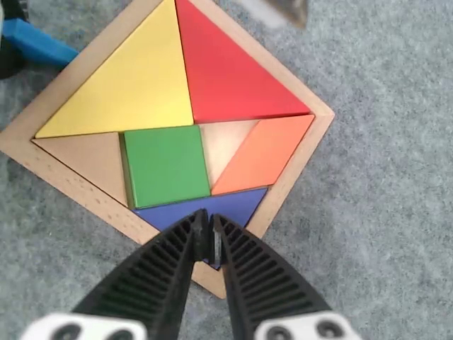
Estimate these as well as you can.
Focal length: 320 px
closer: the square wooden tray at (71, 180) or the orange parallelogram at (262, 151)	square wooden tray
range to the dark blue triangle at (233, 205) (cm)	16
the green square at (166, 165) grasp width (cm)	4
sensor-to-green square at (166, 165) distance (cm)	15
